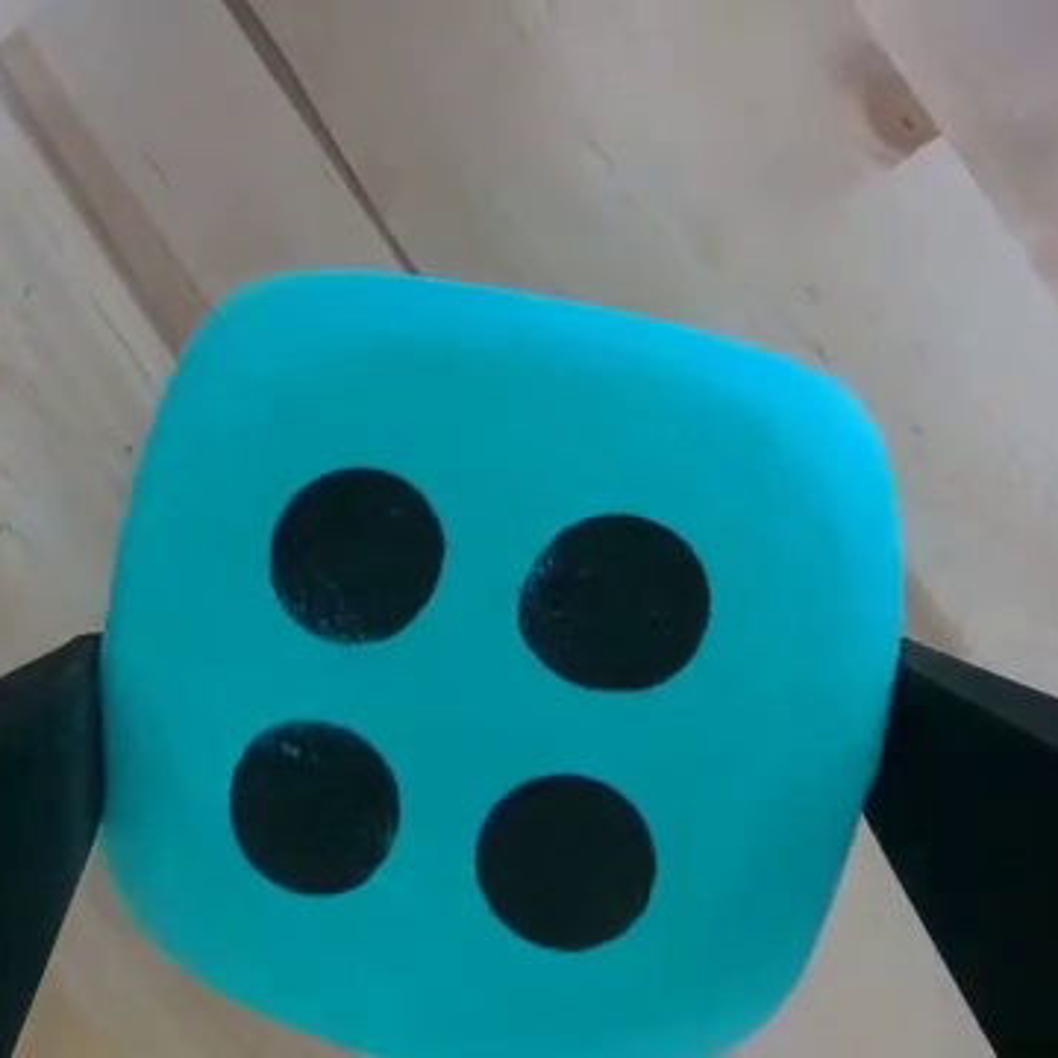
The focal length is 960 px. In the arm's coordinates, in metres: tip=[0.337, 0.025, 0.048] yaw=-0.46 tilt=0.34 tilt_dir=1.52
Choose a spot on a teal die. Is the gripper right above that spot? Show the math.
Teal die: at (509, 606)
Spot straight below the gripper: (504, 685)
Error right in the picture ≈ 0.001 m
Error up in the picture ≈ 0.012 m
Picture right, in the arm's axes = (cos(yaw), sin(yaw)) = (cos(-0.46), sin(-0.46)) = (0.896, -0.444)
Picture up, in the arm's axes = (-sin(yaw), cos(yaw)) = (0.444, 0.896)
Move = error right × picture right + error up × picture up = 0.001 × (0.896, -0.444) + 0.012 × (0.444, 0.896) = (0.006, 0.010) m
New position = tip + move = (0.337, 0.025) + (0.006, 0.010) = (0.343, 0.035) m
Distance to move = √(0.006² + 0.010²) = 0.012 m
Lined up (within 0.02 m)? 0.012 < 0.02, so yes
